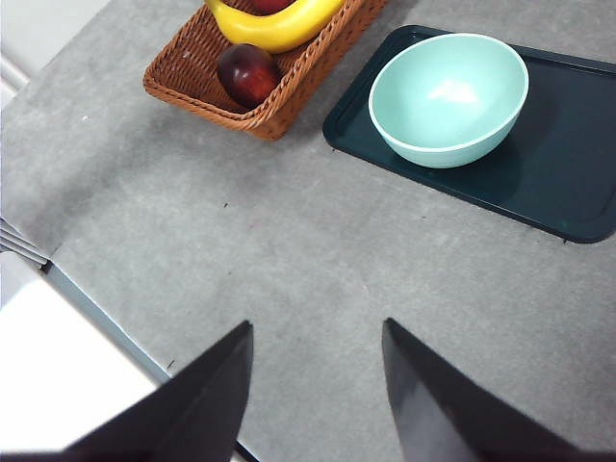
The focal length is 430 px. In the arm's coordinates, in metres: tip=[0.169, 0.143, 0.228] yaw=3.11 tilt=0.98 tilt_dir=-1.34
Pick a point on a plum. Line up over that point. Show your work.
Plum: at (248, 76)
Where the gripper would land: (428, 433)
Gap right in the image ~ -0.125 m
Gap up in the image ~ 0.322 m
Image right, in the arm's axes = (cos(yaw), sin(yaw)) = (cos(3.11), sin(3.11)) = (-1.000, 0.032)
Image up, in the arm's axes = (-sin(yaw), cos(yaw)) = (-0.032, -1.000)
Move = gap right * image right + gap up * image up = -0.125 * (-1.000, 0.032) + 0.322 * (-0.032, -1.000) = (0.115, -0.326) m
New position = tip + move = (0.169, 0.143) + (0.115, -0.326) = (0.284, -0.183) m
Length of the move = sqrt(0.115**2 + (-0.326)**2) = 0.346 m
Already lined up (within 0.02 m)? 0.346 >= 0.02, so no
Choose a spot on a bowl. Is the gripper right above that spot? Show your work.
Bowl: at (449, 96)
Where the gripper would land: (428, 433)
Gap right in the image ~ 0.058 m
Gap up in the image ~ 0.273 m
Image right, in the arm's axes = (cos(yaw), sin(yaw)) = (cos(3.11), sin(3.11)) = (-1.000, 0.032)
Image up, in the arm's axes = (-sin(yaw), cos(yaw)) = (-0.032, -1.000)
Move = gap right * image right + gap up * image up = 0.058 * (-1.000, 0.032) + 0.273 * (-0.032, -1.000) = (-0.067, -0.271) m
New position = tip + move = (0.169, 0.143) + (-0.067, -0.271) = (0.102, -0.128) m
Length of the move = sqrt((-0.067)**2 + (-0.271)**2) = 0.279 m
Lined up (within 0.02 m)? 0.279 >= 0.02, so no
